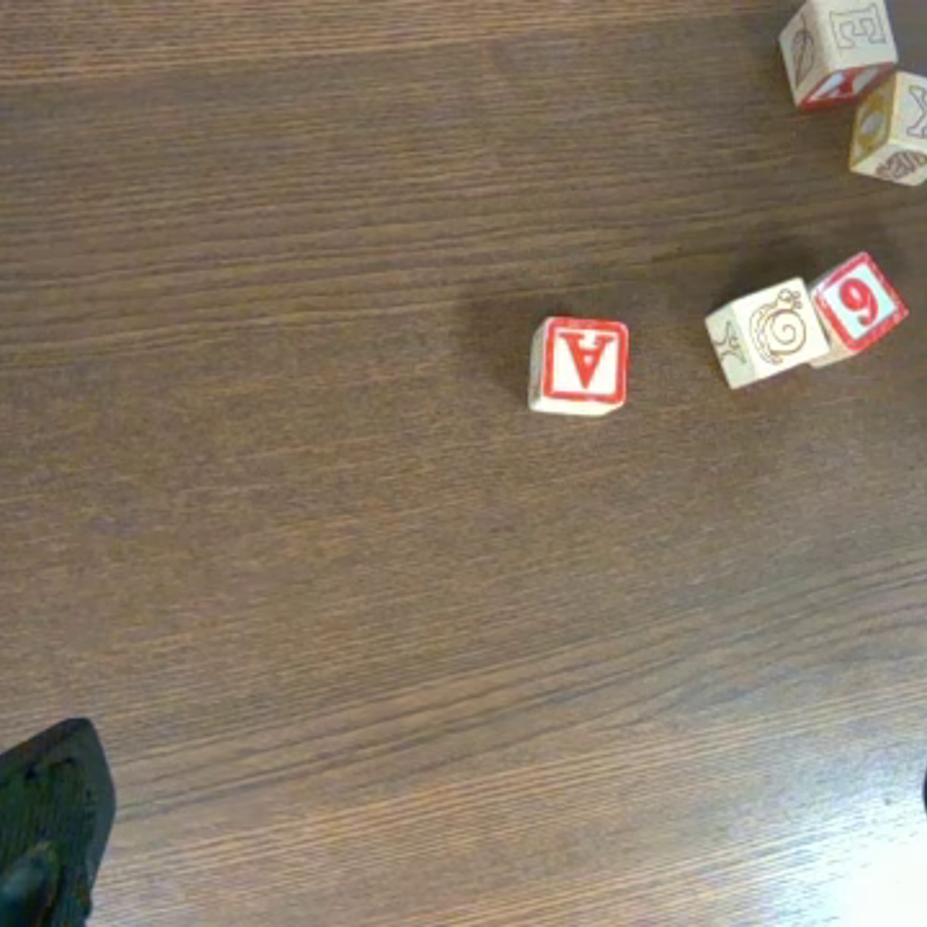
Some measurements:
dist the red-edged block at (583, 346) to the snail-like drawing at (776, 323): 7.3 centimetres.
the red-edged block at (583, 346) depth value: 29.5 centimetres.
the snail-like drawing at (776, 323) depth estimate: 30.6 centimetres.
